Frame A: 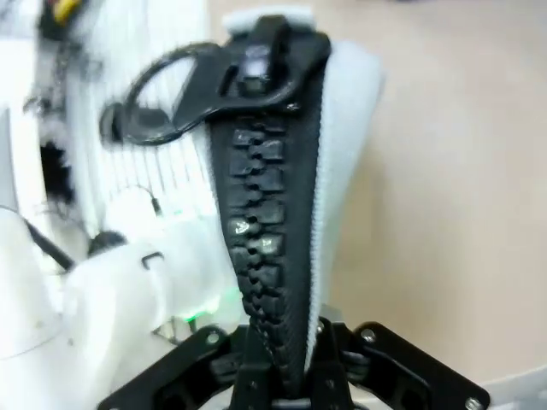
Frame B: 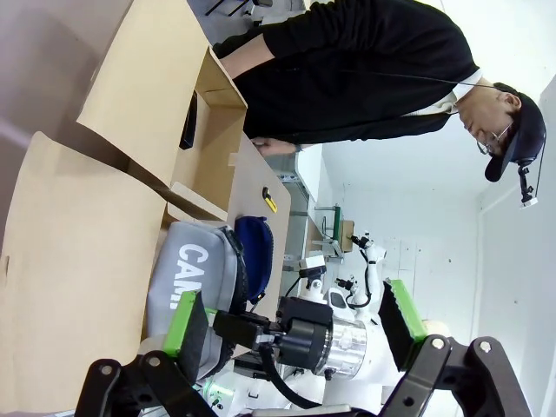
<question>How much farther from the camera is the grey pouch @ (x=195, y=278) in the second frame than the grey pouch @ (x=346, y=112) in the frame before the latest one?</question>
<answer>0.315 m</answer>
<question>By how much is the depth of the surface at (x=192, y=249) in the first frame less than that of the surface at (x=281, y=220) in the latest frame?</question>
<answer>0.759 m</answer>
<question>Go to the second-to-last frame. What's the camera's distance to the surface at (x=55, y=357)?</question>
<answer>About 0.209 m</answer>
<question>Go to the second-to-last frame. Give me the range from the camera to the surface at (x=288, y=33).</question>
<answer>About 0.078 m</answer>
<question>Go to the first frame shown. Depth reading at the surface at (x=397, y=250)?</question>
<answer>About 0.276 m</answer>
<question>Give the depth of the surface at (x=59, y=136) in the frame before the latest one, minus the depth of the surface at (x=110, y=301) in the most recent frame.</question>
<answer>0.319 m</answer>
